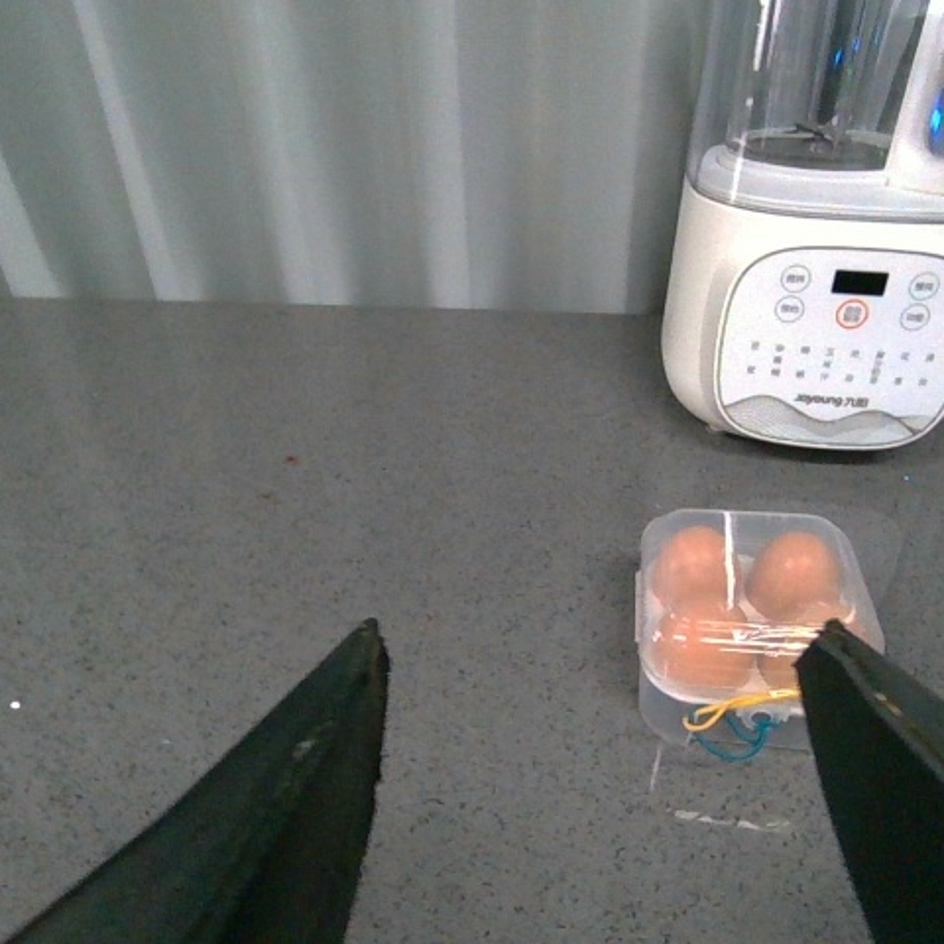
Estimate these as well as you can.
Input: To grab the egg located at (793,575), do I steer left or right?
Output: right
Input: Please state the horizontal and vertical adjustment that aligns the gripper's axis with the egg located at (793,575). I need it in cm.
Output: right by 11.3 cm, down by 14.1 cm
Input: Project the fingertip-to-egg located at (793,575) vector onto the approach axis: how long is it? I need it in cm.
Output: approximately 20.5 cm
